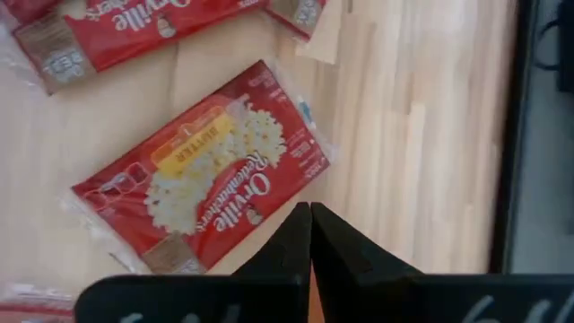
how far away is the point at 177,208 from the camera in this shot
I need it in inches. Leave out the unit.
8.0
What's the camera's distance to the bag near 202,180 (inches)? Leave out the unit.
8.2
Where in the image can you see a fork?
not in this picture
